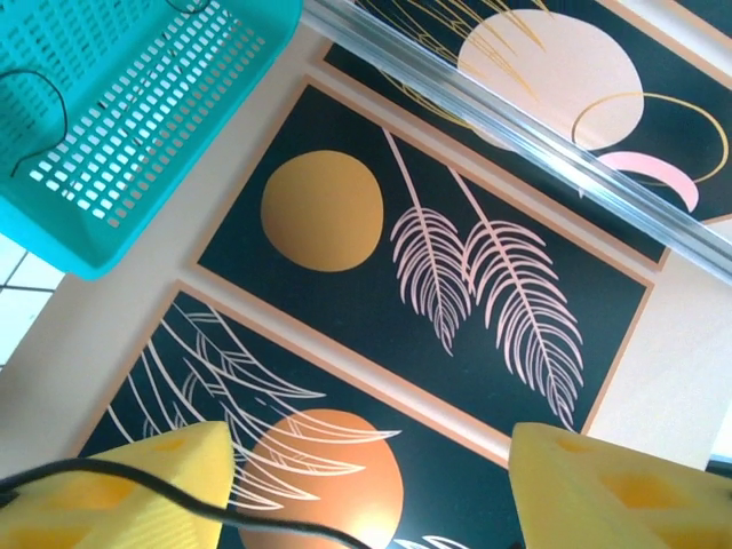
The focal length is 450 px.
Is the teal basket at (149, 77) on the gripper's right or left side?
Left
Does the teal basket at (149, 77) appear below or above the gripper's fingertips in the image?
Above
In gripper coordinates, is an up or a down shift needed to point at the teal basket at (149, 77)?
Up
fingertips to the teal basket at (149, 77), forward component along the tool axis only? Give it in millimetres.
390 millimetres
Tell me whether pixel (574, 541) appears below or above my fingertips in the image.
Below
